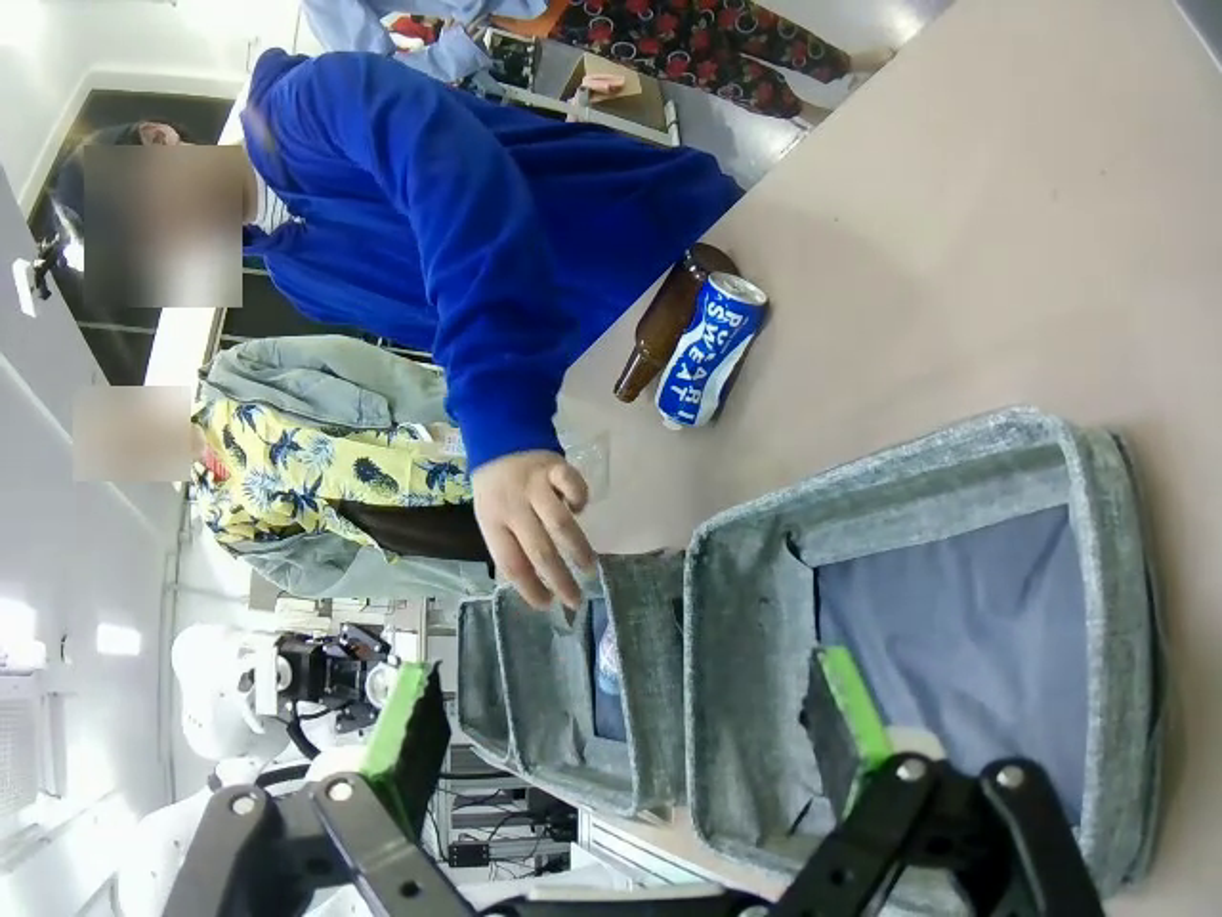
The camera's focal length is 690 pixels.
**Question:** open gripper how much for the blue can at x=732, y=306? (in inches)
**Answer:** 2.1

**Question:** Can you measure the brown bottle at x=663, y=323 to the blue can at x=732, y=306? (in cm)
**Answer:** 10.1

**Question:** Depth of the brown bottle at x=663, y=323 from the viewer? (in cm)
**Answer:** 61.8

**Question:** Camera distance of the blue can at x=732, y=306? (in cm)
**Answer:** 53.0

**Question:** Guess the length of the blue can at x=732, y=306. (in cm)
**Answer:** 14.1

